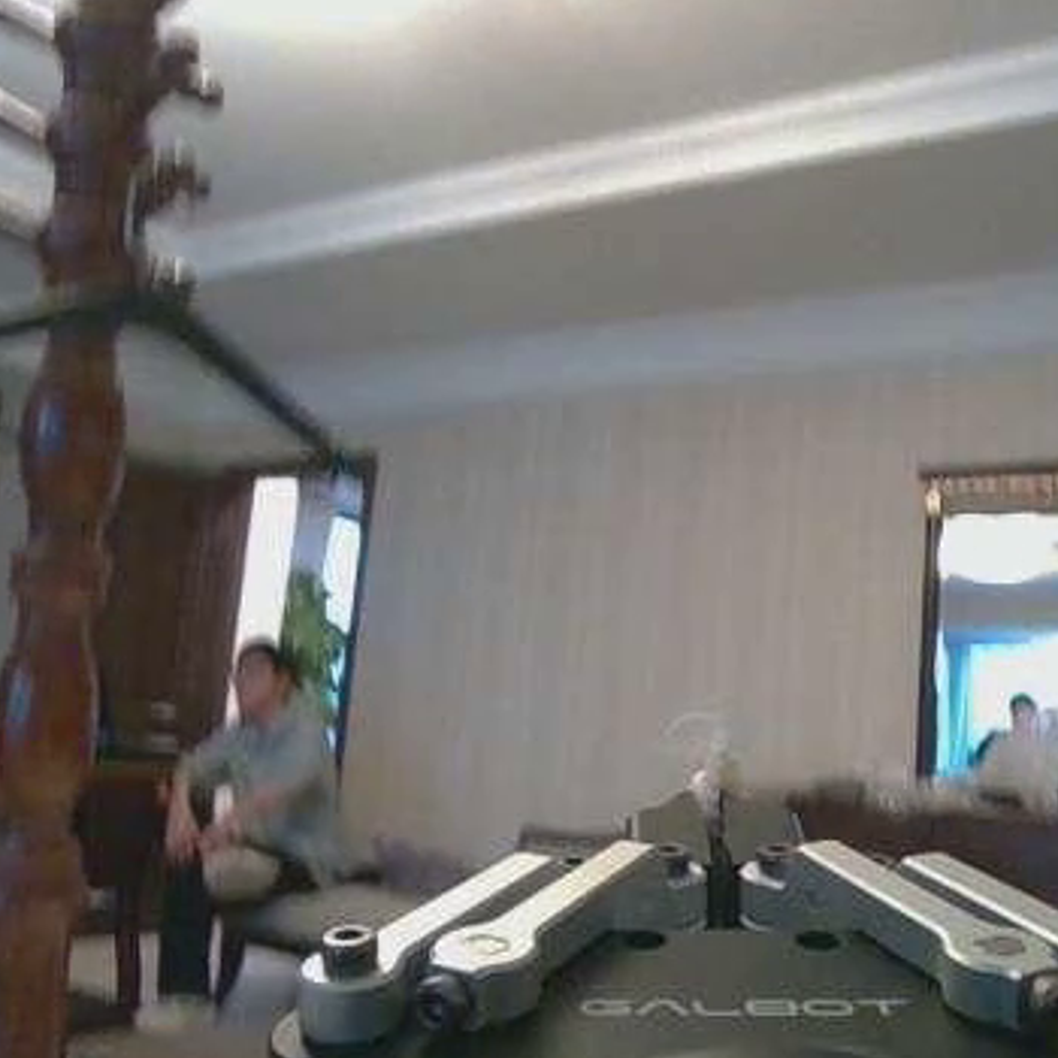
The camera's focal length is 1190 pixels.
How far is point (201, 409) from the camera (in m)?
5.581
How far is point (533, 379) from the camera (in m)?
4.638
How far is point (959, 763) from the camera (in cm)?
352.1
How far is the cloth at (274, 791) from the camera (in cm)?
399.2
